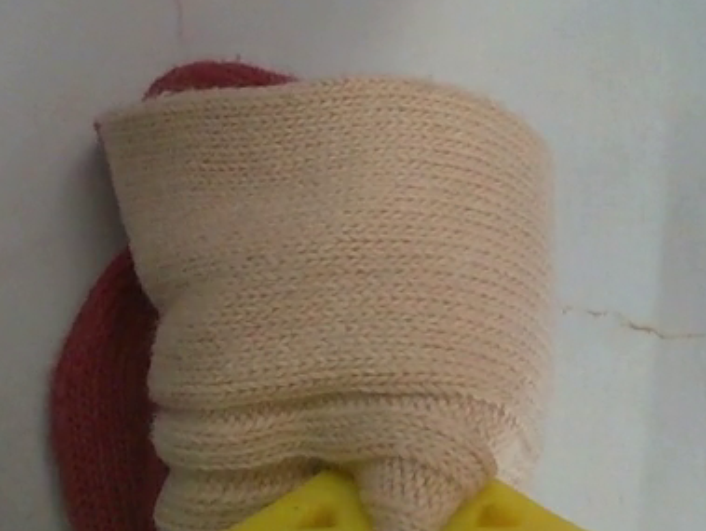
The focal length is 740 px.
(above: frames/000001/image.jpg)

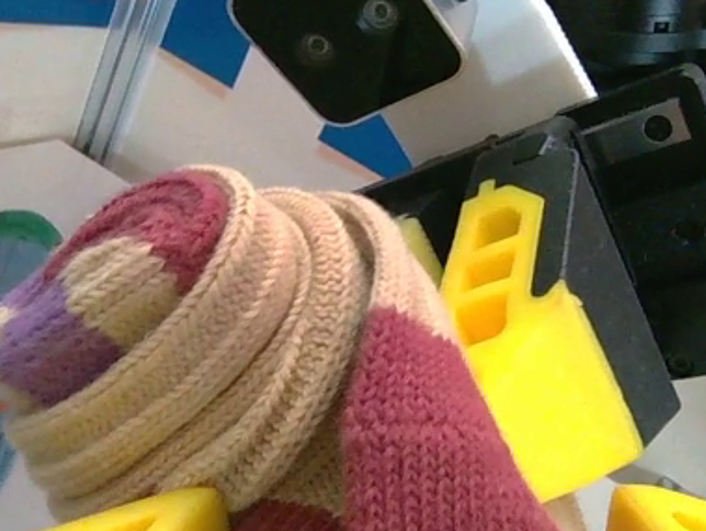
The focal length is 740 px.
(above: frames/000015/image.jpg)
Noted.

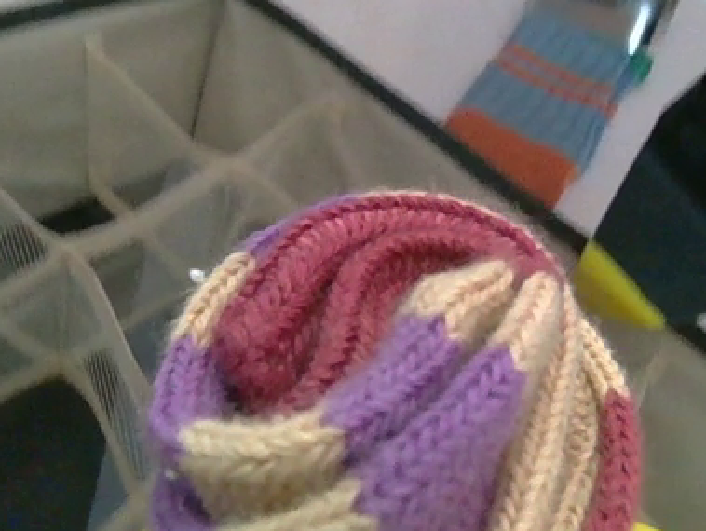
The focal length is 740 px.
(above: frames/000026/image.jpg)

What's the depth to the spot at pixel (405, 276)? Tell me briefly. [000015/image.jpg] 9.3cm, roughly.
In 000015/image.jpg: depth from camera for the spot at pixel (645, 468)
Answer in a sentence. It's roughly 76.2cm from the lens.
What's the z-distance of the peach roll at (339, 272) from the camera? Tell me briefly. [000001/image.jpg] About 8.2cm.
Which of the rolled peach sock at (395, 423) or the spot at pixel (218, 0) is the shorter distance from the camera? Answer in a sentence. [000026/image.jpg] The nearer one is the rolled peach sock at (395, 423).
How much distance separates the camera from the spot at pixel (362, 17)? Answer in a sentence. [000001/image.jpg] It's roughly 16.0cm from the lens.
